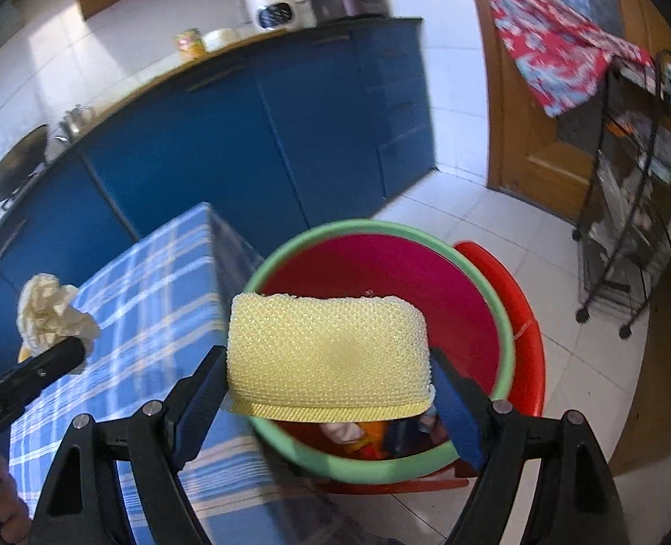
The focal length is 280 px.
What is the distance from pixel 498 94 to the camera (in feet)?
2.554

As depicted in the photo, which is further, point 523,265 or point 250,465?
point 523,265

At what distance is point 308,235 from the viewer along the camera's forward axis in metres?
0.291

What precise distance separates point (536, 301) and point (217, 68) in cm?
111.0

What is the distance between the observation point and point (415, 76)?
930 mm

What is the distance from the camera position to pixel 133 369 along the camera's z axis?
218mm

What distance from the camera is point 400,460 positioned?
0.454ft

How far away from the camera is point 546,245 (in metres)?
0.842

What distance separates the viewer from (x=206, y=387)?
0.083 metres

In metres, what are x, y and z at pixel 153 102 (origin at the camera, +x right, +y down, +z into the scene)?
(-0.413, -0.391, 0.454)

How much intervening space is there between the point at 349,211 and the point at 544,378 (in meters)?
0.935

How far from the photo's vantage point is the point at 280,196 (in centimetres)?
82.4

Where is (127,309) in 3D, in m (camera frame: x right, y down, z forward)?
(-0.264, 0.047, 0.284)

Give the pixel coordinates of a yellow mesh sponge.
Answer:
(330, 351)

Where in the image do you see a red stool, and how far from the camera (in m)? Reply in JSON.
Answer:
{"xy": [526, 337], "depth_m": 0.215}

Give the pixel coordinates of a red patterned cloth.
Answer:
[559,40]

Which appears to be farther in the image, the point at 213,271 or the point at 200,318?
the point at 213,271

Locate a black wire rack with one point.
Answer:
(627, 199)

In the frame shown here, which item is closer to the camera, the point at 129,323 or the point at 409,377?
the point at 409,377

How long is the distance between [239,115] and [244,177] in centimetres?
17.5

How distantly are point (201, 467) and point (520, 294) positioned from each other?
319mm
